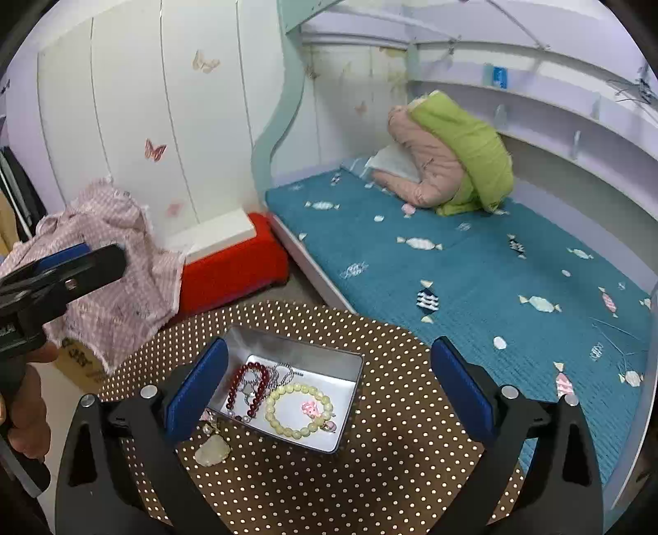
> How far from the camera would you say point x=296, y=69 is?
41.2 inches from the camera.
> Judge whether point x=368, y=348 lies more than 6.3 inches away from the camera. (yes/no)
yes
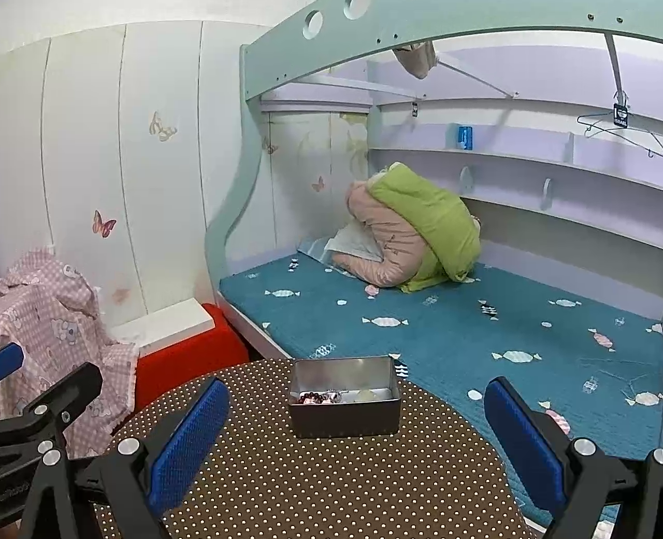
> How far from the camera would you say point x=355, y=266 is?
60.9 inches from the camera.
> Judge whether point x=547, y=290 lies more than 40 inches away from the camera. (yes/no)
yes
